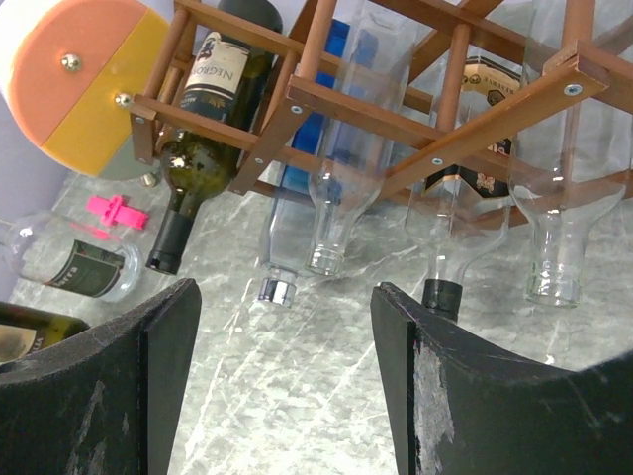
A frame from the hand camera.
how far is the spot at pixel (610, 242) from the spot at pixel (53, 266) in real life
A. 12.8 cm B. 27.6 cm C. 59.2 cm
C.
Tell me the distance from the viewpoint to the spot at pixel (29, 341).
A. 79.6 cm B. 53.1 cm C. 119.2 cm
B.
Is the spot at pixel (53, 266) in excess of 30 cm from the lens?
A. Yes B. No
A.
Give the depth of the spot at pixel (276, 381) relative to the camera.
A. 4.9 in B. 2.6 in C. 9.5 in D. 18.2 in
D.
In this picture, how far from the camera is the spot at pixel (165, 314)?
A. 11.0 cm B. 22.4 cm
A.
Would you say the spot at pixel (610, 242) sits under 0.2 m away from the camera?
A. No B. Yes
A.
